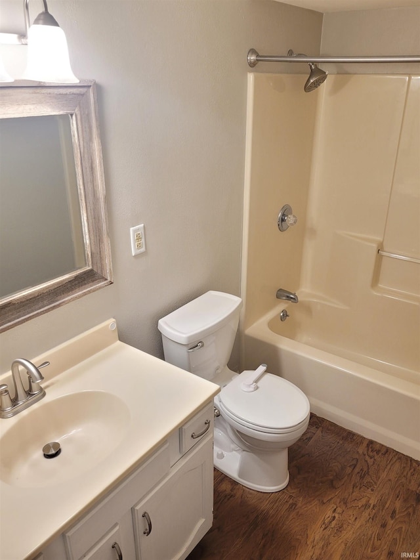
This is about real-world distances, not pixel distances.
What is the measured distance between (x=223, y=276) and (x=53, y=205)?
102 cm

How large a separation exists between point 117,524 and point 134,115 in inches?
50.0

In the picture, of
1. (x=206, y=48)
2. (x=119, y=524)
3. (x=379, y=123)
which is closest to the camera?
(x=119, y=524)

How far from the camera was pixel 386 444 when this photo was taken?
2.26m

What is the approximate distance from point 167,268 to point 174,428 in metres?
0.75

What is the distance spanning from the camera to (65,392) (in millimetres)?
1478

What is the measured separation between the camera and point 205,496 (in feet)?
5.47

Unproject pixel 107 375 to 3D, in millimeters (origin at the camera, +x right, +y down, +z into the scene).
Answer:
(-351, 325, 1566)

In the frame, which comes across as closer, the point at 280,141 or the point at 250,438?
the point at 250,438

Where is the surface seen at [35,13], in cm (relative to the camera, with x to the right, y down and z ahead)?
(-46, -71, 122)

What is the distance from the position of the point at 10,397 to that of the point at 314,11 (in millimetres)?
2317

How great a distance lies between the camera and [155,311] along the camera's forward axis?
1.92 meters

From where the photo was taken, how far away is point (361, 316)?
281 centimetres

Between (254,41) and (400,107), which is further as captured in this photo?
(400,107)

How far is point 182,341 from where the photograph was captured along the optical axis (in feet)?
5.87

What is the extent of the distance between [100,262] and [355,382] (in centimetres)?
138

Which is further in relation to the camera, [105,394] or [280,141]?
[280,141]

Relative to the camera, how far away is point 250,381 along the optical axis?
2.02 m

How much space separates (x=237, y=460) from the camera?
83.6 inches

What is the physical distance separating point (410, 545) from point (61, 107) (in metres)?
2.01

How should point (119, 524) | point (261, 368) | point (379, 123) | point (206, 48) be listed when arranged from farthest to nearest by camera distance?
point (379, 123)
point (261, 368)
point (206, 48)
point (119, 524)

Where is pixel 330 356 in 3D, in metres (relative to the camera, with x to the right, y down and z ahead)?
(0.62, 0.39, 2.36)

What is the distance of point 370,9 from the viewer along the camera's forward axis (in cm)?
232
